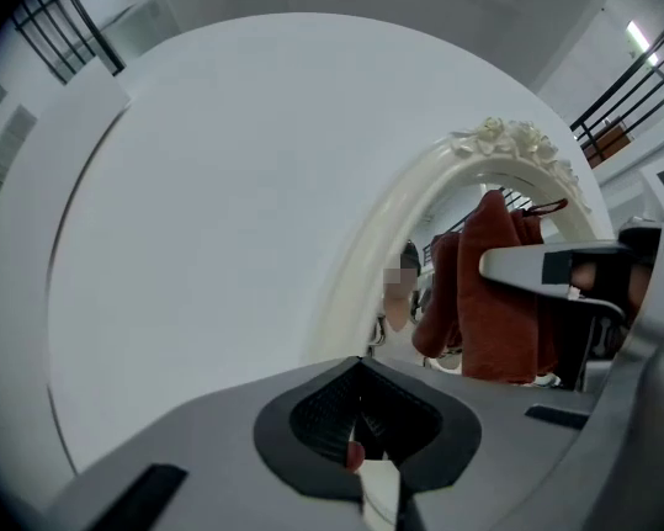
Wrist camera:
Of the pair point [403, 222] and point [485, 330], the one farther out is point [403, 222].
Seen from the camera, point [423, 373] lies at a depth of 7.8 cm.
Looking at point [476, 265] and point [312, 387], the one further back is point [476, 265].
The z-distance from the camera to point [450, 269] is 14.5 cm.
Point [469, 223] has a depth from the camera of 12.7 cm.
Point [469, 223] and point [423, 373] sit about 12.4 cm from each other.
